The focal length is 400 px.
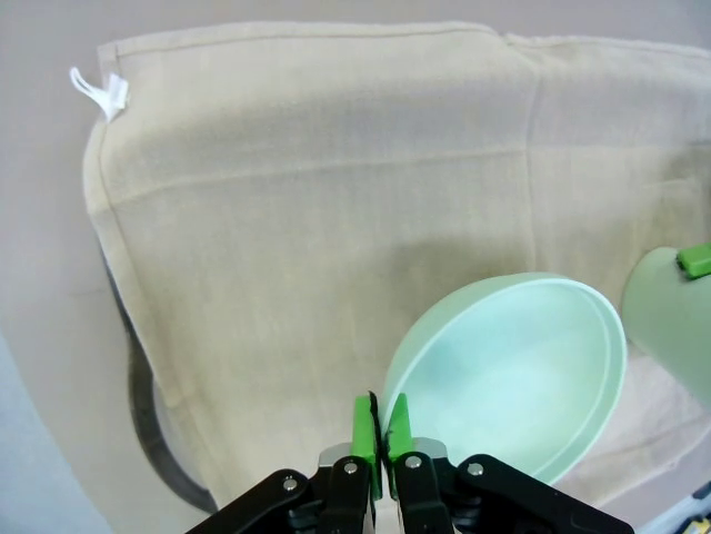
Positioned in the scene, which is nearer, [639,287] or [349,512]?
[349,512]

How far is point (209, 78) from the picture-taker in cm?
15.2

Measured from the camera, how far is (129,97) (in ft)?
0.479

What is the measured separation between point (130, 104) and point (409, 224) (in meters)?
0.138

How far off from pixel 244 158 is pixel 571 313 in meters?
0.154

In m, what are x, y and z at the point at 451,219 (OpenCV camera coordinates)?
(0.049, -0.026, 0.186)

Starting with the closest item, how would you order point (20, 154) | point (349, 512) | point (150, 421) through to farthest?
1. point (349, 512)
2. point (20, 154)
3. point (150, 421)

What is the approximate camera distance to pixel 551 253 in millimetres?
201

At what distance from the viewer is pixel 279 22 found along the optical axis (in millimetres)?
152

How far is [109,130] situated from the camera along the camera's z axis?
0.148m

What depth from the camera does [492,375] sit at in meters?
0.169

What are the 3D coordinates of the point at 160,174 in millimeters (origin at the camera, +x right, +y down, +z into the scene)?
(-81, -44, 157)

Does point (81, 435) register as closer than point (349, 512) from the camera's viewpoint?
No

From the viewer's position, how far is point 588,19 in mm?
179

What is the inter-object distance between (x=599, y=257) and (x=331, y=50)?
188 millimetres

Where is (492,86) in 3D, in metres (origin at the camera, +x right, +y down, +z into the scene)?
(0.068, -0.089, 0.168)

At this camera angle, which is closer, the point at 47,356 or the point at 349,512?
the point at 349,512

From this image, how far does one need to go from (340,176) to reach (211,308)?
8.3 centimetres

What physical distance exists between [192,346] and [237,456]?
7.1cm

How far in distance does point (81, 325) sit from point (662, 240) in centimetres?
35.1

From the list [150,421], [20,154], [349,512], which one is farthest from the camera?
[150,421]

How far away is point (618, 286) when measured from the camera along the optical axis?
0.718ft

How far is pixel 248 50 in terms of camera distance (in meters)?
0.153
